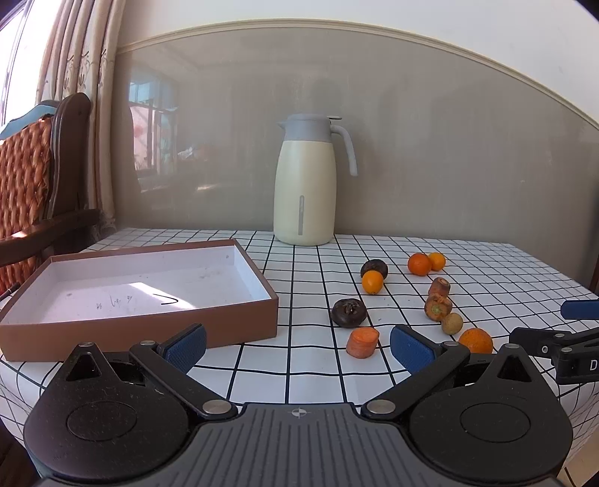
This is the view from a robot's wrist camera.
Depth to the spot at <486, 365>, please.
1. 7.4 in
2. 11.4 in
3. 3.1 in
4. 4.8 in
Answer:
3
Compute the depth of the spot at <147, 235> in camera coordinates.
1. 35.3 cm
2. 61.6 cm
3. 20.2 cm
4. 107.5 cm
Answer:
2
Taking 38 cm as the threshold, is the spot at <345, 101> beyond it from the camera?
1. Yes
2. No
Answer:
1
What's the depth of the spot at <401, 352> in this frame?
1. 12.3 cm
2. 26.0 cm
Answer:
1
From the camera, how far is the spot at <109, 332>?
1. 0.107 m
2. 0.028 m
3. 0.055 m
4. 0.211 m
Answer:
4
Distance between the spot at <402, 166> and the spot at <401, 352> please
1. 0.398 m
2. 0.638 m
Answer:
2
